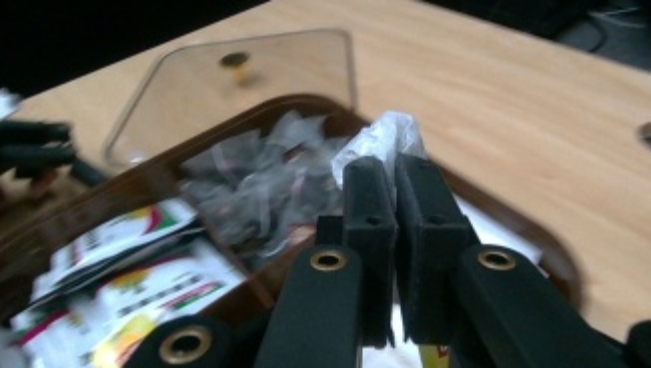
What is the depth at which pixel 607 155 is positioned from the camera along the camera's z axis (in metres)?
0.328

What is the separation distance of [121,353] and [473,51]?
0.436m

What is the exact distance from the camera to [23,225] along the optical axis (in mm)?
270

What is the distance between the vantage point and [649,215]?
282 millimetres

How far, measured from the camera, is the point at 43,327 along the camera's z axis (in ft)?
0.807

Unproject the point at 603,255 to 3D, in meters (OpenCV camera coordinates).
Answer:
(0.176, 0.045, 0.267)

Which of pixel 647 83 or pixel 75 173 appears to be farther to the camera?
pixel 647 83

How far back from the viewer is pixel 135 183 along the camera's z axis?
300 millimetres

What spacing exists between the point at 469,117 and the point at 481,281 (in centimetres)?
34.9

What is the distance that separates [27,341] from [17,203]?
17.8cm

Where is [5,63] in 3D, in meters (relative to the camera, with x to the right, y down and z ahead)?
(-0.568, -0.216, 0.788)

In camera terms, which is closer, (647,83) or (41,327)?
(41,327)

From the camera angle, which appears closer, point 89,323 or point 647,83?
point 89,323

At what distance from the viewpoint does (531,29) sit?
1525 millimetres

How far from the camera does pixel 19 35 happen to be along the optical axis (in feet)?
2.598

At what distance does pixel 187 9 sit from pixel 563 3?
4.573 ft

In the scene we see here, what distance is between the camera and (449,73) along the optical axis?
0.448 meters

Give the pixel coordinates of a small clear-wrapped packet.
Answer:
[381,139]
